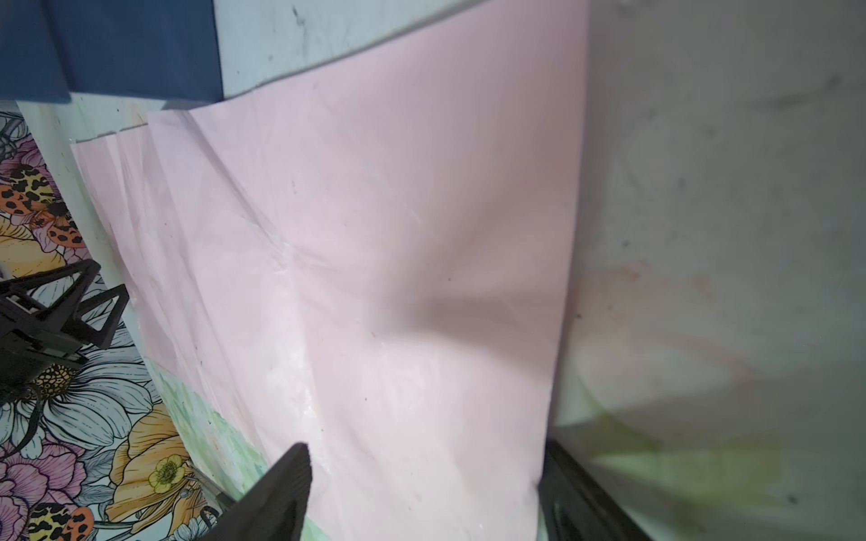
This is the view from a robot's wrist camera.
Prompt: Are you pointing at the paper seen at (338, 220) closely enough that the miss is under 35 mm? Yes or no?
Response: no

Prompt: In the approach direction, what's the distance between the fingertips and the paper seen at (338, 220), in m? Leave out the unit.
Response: 0.042

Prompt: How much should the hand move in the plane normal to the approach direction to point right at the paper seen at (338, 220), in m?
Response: left 0.029, then up 0.059

